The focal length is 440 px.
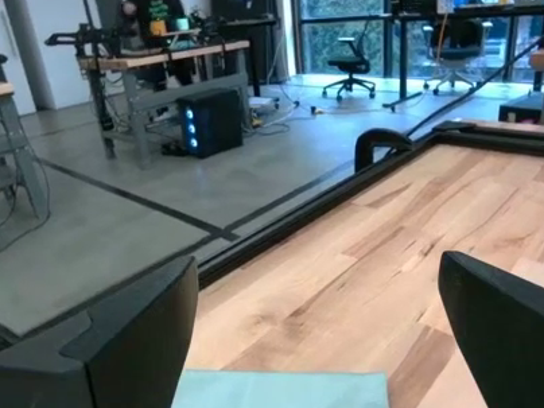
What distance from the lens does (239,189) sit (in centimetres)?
289.5

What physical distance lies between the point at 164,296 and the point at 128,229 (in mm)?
2541

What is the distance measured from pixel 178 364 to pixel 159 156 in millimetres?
3760

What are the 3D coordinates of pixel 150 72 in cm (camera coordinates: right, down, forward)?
(-100.0, -108.4, 356.5)

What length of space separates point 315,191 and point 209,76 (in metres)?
1.589

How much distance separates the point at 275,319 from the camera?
1.270 feet

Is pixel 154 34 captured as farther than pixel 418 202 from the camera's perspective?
Yes

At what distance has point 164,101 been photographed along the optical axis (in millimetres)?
3422

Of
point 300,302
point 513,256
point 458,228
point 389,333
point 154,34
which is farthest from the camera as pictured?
point 154,34

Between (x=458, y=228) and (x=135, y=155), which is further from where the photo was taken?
(x=135, y=155)

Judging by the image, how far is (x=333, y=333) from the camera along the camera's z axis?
1.195 feet

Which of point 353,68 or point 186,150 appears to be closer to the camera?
point 186,150

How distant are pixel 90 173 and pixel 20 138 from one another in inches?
33.99

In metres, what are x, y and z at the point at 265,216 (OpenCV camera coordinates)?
(-0.034, 0.068, 2.494)

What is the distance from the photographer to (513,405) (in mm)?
78

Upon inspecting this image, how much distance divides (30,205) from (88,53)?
1367 mm

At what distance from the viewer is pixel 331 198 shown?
0.591 m

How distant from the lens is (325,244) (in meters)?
0.501

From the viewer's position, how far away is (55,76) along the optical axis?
16.866ft

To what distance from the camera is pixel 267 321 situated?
15.19 inches

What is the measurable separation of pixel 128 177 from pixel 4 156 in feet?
2.685

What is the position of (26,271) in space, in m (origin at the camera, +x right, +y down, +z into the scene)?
(-1.222, 0.335, 2.173)

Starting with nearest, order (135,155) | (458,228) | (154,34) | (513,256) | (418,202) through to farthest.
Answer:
(513,256)
(458,228)
(418,202)
(154,34)
(135,155)
